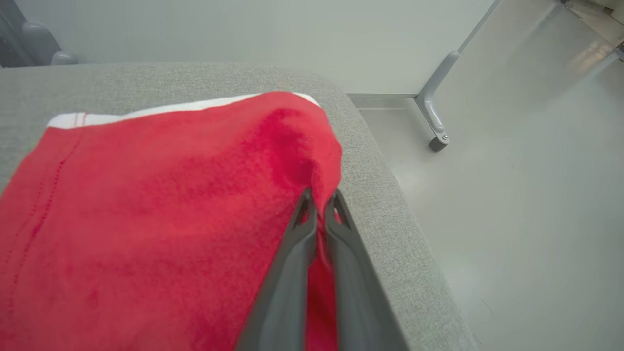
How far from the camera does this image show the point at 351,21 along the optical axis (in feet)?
1.51

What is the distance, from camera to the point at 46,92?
0.18 meters

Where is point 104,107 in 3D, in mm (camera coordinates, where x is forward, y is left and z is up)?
(188, 166, 54)

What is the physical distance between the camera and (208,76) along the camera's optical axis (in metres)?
0.23

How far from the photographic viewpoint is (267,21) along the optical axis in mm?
412

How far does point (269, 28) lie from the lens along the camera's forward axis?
425 mm

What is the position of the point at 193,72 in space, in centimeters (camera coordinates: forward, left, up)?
(23.2, 11.4, 10.0)

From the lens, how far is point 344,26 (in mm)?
462

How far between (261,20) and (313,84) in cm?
21.7

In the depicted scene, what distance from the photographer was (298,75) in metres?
0.29

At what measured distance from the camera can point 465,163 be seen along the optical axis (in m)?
0.70

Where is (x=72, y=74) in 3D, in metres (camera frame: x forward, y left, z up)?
(0.200, 0.208, 0.088)

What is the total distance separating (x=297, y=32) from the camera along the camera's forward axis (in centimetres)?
44.7
